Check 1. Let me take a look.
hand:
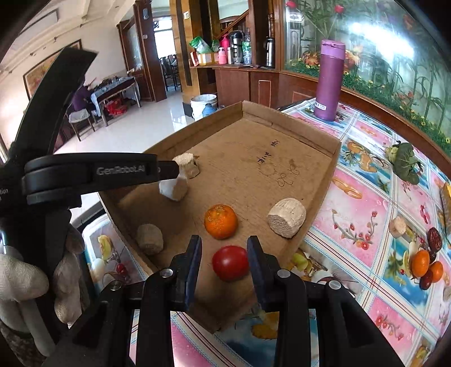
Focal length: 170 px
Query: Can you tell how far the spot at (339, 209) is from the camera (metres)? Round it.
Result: About 0.18 m from the camera.
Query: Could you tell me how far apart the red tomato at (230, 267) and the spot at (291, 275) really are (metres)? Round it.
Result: 0.06 m
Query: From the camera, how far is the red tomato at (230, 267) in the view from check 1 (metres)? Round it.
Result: Somewhere near 0.13 m.
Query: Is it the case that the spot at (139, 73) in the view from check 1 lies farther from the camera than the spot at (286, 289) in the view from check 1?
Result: Yes
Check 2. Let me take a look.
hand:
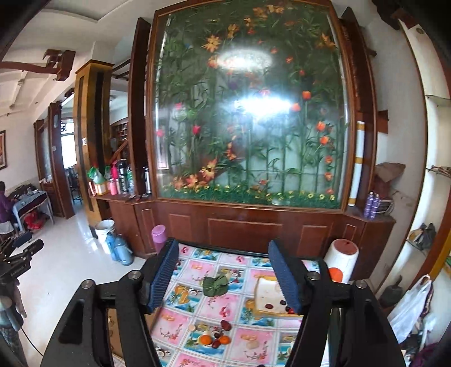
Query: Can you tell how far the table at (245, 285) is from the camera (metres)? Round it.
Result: About 0.64 m.
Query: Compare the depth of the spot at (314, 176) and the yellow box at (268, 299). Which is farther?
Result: It's the spot at (314, 176).
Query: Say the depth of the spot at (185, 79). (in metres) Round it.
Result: I'd estimate 1.26 m.
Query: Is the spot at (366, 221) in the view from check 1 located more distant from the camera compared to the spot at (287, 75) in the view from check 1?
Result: No
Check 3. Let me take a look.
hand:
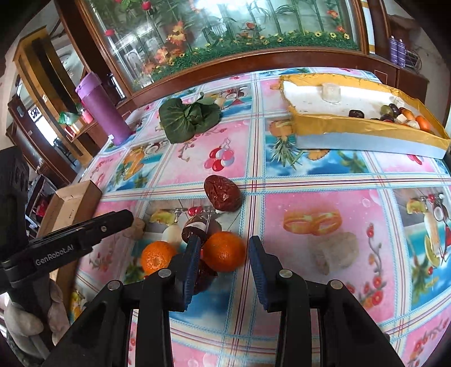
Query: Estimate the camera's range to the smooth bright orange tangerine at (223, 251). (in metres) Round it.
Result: 0.12 m from the camera.
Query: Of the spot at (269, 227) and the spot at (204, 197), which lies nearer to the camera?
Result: The spot at (269, 227) is the nearer one.
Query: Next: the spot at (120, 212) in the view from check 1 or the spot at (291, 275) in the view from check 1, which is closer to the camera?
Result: I'd say the spot at (291, 275) in the view from check 1.
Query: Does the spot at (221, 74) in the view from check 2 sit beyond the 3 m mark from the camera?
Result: No
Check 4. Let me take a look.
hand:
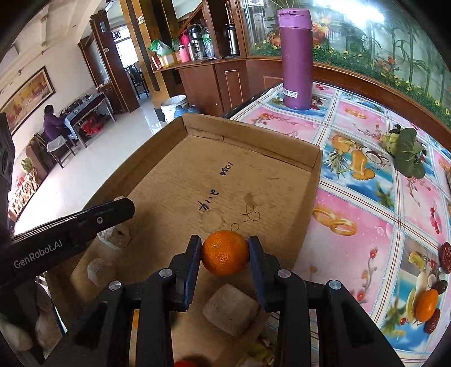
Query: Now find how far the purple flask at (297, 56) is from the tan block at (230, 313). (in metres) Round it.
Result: Looks like 0.37 m.
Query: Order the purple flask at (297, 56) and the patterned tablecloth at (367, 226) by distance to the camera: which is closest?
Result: The patterned tablecloth is closer to the camera.
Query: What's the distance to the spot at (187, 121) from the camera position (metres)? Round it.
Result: Approximately 0.24 m.
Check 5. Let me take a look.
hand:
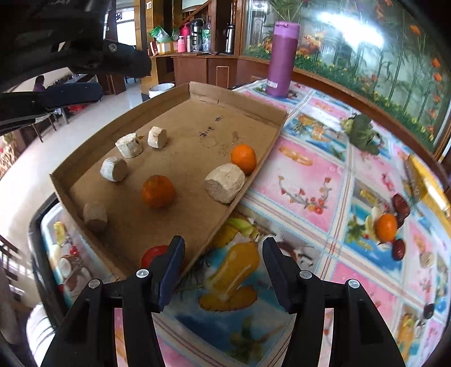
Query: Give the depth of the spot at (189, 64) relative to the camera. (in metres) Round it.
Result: About 1.17 m from the camera.
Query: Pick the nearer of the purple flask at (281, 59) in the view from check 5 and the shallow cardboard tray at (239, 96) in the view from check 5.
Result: The shallow cardboard tray is the nearer one.
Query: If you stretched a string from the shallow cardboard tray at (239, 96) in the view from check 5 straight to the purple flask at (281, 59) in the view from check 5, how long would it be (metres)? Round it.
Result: Around 0.20 m, point to point.
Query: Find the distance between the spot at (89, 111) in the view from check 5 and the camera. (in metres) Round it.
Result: Close to 2.18 m.
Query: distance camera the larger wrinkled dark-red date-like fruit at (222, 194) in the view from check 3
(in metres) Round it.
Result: Close to 0.15 m.
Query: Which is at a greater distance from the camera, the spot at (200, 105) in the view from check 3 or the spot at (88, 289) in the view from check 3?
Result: It's the spot at (200, 105) in the view from check 3.
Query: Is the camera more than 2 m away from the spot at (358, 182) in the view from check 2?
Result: No
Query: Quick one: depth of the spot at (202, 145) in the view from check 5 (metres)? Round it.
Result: 0.22 m, roughly.
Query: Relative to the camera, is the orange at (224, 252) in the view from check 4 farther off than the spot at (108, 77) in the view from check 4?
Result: No
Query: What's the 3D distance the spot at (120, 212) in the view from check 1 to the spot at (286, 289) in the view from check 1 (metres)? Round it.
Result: Roughly 0.20 m in a straight line.
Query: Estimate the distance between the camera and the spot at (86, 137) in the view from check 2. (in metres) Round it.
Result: The camera is 1.55 m from the spot at (86, 137) in the view from check 2.
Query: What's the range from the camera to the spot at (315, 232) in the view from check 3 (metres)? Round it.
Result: Looks like 0.13 m.
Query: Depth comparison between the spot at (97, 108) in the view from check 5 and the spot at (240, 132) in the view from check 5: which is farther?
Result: It's the spot at (97, 108) in the view from check 5.
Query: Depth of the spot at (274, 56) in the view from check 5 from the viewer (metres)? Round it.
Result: 0.31 m, roughly.
